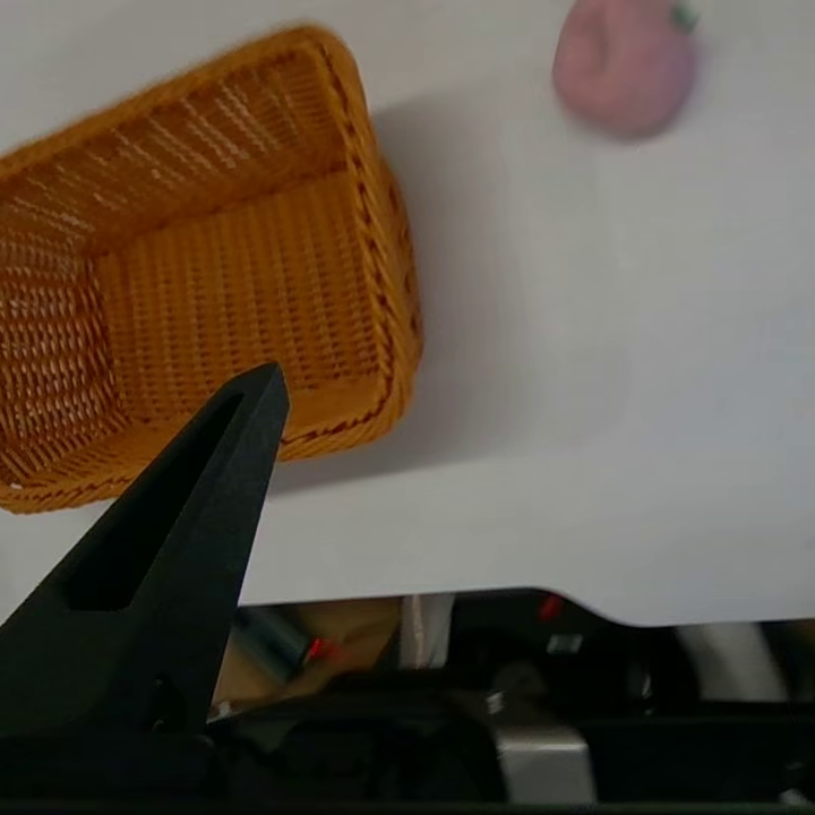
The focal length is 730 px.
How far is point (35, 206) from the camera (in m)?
0.448
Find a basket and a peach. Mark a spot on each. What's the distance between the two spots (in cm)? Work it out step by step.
Basket: at (190, 273), depth ≈ 48.4 cm
Peach: at (626, 62), depth ≈ 35.1 cm
Gap across the image ≈ 27.7 cm
Depth gap = 48.4 − 35.1 = 13.3 cm
Total distance = √(gap across the image² + depth gap²) = √(27.7² + 13.3²) = 30.7 cm
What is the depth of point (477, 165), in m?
0.416
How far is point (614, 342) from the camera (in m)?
0.390
